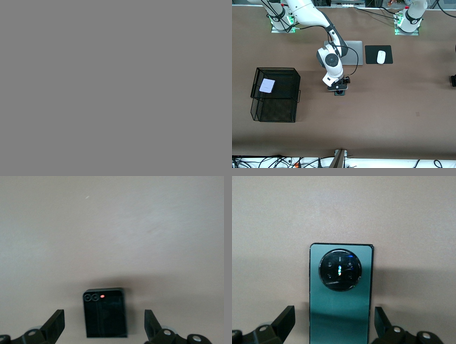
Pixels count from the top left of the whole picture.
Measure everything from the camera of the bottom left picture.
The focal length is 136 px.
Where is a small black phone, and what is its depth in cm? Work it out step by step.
Pixel: (105, 313)
Opposite edges: (103, 288), (107, 337)
Size in pixels = sqrt((107 - 103)**2 + (337 - 288)**2) = 49 px
True size ~ 7.8 cm
Distance = focal length * true size / size in pixels = 136 * 7.8 / 49 = 21.6 cm
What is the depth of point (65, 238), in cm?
24.3
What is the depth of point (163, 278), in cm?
22.3
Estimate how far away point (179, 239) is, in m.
0.22
